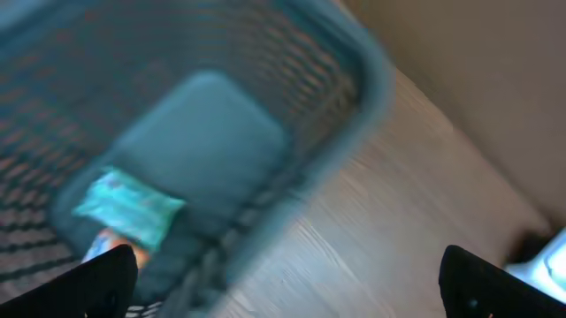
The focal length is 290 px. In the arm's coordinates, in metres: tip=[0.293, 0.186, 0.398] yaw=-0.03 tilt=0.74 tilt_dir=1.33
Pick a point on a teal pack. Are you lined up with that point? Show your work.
Teal pack: at (122, 203)
Where the gripper would land if lowered vertically: (249, 246)
Offset right in the picture ≈ -0.172 m
Offset up in the picture ≈ 0.053 m
Picture right, in the arm's axes = (cos(yaw), sin(yaw)) = (cos(-0.03), sin(-0.03)) = (1.000, -0.030)
Picture up, in the arm's axes = (-sin(yaw), cos(yaw)) = (0.030, 1.000)
Move = offset right × picture right + offset up × picture up = -0.172 × (1.000, -0.030) + 0.053 × (0.030, 1.000) = (-0.170, 0.058) m
Target = tip + move = (0.293, 0.186) + (-0.170, 0.058) = (0.123, 0.244) m
Distance to move = √((-0.170)² + 0.058²) = 0.180 m
Lined up (within 0.02 m)? 0.180 ≥ 0.02, so no
